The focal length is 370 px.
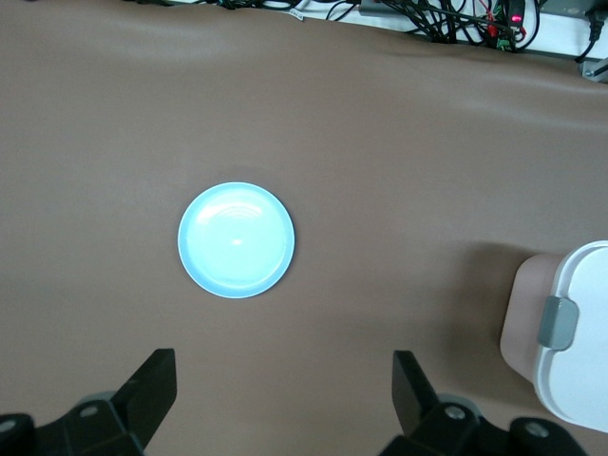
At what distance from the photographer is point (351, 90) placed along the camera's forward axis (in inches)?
24.07

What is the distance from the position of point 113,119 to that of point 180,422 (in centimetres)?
51.0

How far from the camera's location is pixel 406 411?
12.9 centimetres

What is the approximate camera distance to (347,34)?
2.010 ft

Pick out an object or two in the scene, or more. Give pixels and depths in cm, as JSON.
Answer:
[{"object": "blue plate", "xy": [237, 239], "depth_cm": 59.9}]

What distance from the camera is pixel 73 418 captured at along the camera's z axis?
10.2cm

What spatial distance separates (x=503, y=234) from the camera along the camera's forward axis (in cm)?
61.3

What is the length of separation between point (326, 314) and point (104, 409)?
0.515 metres

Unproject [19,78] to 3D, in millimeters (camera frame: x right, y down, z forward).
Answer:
(-472, -252, 600)

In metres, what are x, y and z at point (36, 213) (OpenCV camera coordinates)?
(-0.444, -0.031, 0.598)

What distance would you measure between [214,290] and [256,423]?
0.756 ft

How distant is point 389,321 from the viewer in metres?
0.608

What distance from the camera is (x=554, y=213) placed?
615mm

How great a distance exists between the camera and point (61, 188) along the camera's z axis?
60.0 cm

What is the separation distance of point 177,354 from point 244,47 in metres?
0.519
